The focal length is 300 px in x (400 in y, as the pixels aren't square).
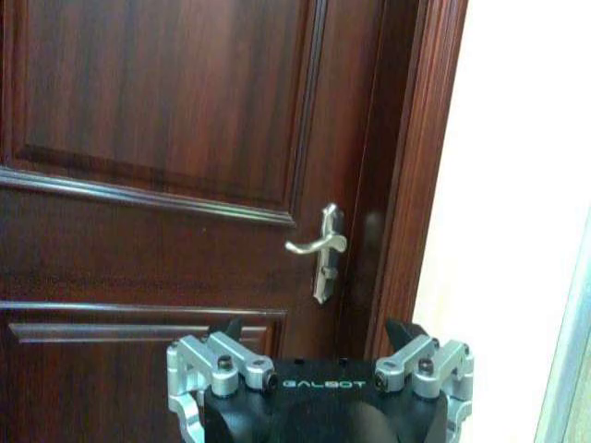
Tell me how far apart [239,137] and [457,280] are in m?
0.429

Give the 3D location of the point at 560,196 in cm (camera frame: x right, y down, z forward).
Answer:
(54.3, -4.6, 62.6)

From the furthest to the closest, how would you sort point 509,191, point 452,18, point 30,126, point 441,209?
1. point 509,191
2. point 441,209
3. point 452,18
4. point 30,126

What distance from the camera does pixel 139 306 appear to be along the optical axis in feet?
1.464

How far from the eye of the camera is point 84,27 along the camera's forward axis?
1.246 feet

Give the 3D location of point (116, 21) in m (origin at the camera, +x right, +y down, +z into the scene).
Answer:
(-0.240, -0.200, 0.391)

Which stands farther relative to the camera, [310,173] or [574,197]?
[574,197]

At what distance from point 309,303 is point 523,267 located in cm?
44.6

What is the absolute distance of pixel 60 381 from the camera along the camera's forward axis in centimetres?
42.4

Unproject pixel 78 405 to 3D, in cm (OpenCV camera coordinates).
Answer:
(-32.4, 19.7, 43.6)

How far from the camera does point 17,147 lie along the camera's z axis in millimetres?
373

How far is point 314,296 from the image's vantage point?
0.538m

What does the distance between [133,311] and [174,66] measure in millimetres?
273

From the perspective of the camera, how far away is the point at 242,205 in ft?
1.575

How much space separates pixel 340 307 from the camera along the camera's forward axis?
55.6cm

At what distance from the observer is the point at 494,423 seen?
65.1cm

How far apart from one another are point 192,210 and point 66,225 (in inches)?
6.31

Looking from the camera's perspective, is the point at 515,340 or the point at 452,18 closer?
the point at 452,18

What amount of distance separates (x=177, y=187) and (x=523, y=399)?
79.6 cm

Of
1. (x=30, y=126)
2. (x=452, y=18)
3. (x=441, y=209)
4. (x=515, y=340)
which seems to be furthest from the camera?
(x=515, y=340)

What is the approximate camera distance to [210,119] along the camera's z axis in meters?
0.447

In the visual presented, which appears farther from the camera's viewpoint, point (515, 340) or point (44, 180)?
point (515, 340)

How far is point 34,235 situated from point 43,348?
0.118 m
